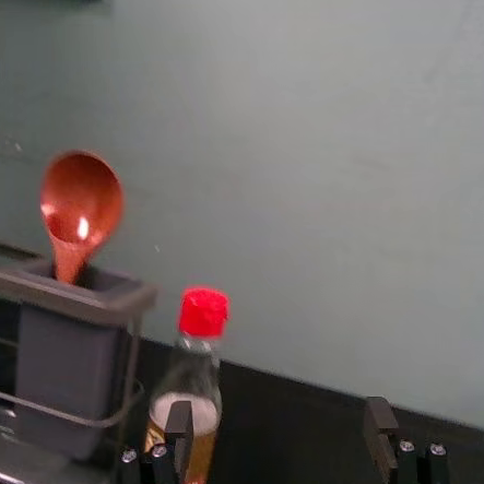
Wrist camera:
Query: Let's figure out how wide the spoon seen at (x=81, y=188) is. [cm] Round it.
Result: roughly 6 cm
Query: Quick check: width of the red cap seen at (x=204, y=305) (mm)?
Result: roughly 28 mm
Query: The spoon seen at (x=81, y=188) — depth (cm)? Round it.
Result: roughly 30 cm
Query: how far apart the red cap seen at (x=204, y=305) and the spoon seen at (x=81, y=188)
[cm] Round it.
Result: roughly 13 cm
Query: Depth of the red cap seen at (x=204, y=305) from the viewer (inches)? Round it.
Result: roughly 10 in
